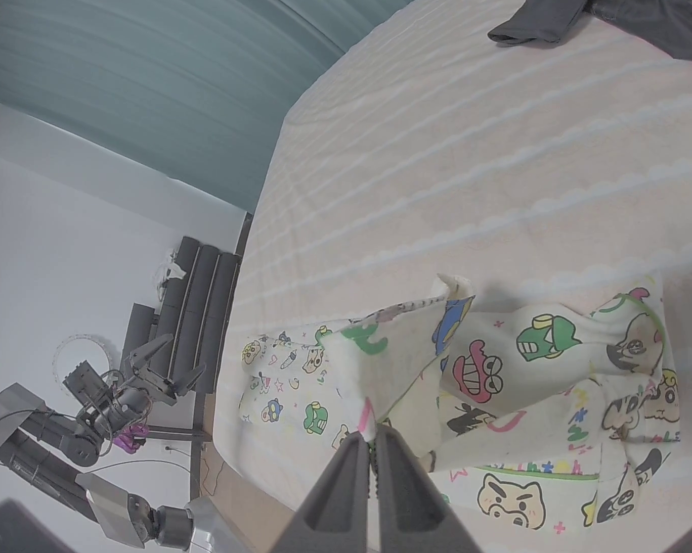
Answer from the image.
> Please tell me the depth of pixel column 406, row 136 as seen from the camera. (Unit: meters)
0.408
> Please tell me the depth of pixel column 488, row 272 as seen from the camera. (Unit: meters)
0.234
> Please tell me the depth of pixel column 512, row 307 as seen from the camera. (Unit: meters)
0.206
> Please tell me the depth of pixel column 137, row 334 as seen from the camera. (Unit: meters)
1.611
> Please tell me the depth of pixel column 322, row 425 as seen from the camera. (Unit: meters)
0.312
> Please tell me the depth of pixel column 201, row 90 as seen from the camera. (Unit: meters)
1.376
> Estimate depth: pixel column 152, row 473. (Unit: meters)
1.545
